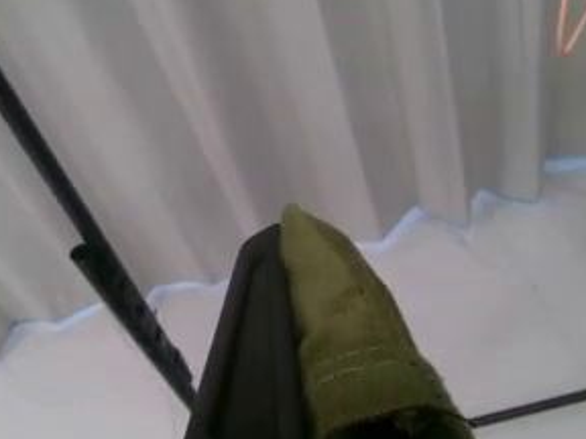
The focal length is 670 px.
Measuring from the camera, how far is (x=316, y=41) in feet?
4.046

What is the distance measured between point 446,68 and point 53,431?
111.6 centimetres

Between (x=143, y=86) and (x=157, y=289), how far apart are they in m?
0.560

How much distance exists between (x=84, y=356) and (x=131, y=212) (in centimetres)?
38.3

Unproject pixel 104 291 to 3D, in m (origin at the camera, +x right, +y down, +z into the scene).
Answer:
(-0.207, 0.080, 0.710)

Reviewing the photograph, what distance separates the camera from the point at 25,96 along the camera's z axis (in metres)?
1.197

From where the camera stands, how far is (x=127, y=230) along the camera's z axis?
1466mm

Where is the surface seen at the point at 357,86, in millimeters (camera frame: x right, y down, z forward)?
(121, -256, 1318)

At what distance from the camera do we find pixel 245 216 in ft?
4.814

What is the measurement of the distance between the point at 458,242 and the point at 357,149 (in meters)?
0.327

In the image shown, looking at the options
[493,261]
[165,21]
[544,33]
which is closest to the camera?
[165,21]

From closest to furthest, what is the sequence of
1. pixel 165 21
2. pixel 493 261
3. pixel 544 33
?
pixel 165 21
pixel 544 33
pixel 493 261

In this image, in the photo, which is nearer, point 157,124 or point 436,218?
point 157,124

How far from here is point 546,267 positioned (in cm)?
141.4

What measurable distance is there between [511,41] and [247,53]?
0.498 m

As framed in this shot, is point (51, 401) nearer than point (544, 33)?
No

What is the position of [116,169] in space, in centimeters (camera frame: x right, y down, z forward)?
(-36.4, -10.2, 134.9)

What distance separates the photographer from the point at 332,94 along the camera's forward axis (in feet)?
4.300

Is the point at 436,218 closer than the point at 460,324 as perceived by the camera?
No

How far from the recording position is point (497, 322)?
53.09 inches

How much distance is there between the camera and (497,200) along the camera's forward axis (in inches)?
61.43

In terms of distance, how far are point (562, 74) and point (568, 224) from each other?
31.6 centimetres

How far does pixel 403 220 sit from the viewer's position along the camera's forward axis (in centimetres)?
158.2
